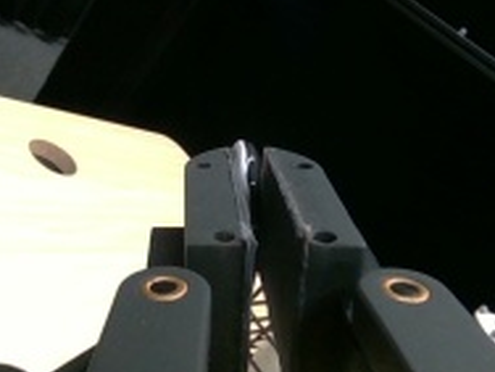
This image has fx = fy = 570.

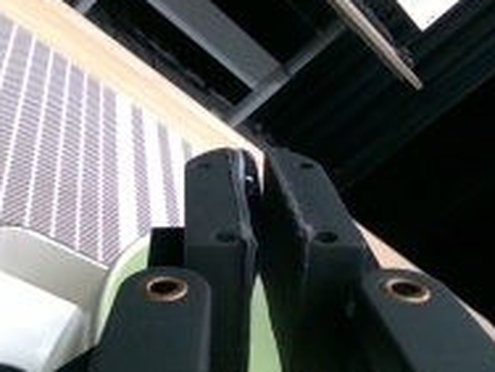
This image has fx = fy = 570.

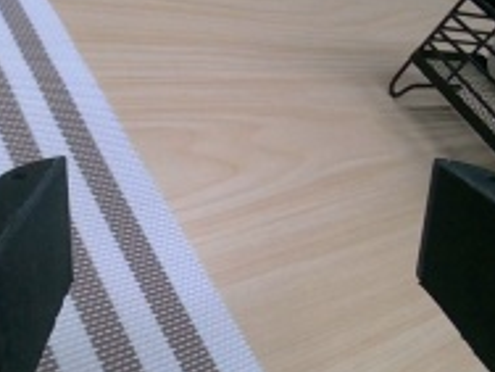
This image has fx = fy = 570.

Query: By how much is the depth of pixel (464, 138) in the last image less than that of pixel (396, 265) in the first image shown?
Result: 40.3 inches
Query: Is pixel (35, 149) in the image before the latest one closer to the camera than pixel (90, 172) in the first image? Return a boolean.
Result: true
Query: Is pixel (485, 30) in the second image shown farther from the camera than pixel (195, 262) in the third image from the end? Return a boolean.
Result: true
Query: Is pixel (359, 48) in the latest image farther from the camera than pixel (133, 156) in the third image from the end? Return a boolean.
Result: false
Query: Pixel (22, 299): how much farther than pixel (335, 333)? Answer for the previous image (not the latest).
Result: 4.8 inches
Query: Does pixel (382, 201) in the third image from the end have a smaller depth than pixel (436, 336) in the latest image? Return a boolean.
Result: false
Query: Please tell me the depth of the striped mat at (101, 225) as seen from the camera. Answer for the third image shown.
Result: 7.4 inches
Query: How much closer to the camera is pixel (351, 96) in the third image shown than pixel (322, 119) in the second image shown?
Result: 92.4 inches
